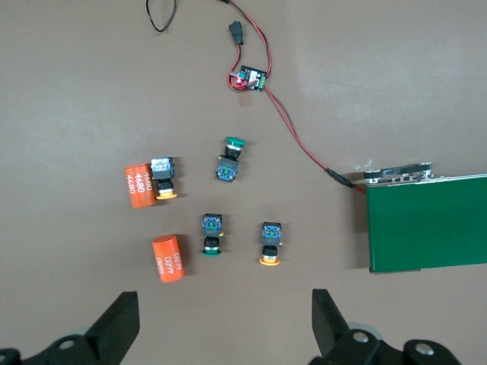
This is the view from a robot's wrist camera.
Input: Which side edge of the image, right or left, would the orange cylinder at (166, 247) reach if pushed sideways along the longest route out?
Output: right
Input: Going by the picture, should the orange cylinder at (166, 247) be shifted right or left to make it more off-centre?
Output: left
